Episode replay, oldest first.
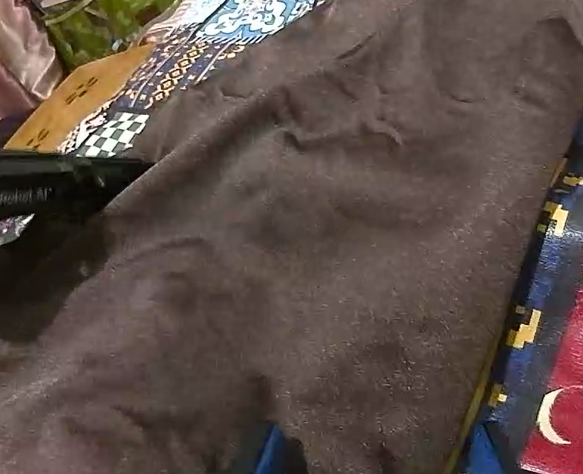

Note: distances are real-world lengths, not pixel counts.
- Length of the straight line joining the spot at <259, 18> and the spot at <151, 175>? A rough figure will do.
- Roughly 412 mm.
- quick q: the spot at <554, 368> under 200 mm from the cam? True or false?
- True.
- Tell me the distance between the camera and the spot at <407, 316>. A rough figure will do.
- Roughly 125 mm.
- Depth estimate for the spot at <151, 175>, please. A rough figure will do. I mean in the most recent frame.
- Roughly 198 mm.
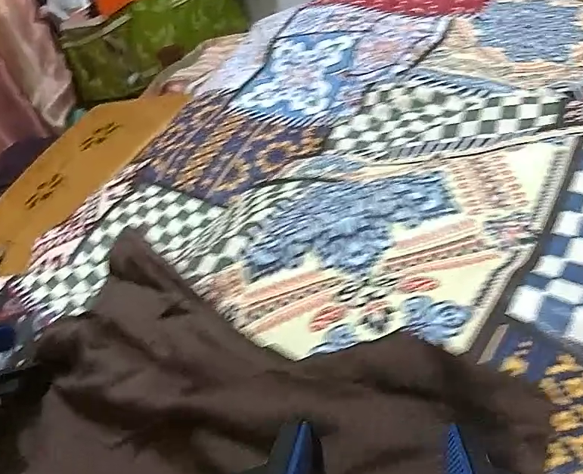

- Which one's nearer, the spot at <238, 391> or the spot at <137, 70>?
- The spot at <238, 391>.
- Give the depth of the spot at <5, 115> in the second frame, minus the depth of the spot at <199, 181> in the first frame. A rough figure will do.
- 1250 mm.
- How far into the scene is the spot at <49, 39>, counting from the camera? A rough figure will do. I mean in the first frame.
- Roughly 1605 mm.
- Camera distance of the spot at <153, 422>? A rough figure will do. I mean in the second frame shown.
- Roughly 161 mm.
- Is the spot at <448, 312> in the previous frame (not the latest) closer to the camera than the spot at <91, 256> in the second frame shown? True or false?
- True.
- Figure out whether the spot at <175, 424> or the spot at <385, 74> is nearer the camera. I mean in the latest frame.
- The spot at <175, 424>.
